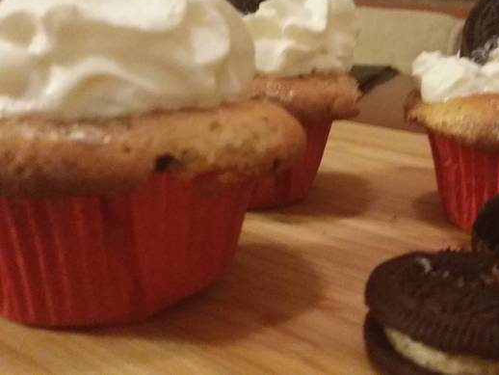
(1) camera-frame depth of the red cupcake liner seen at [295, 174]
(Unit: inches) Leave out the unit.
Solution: 14.0
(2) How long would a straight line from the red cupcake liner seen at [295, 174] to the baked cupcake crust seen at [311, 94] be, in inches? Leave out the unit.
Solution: 1.1
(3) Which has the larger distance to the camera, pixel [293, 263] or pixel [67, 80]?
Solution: pixel [293, 263]
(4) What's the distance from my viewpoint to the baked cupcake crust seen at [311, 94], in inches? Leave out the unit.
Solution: 13.5
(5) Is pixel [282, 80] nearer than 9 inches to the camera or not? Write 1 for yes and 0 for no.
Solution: 0
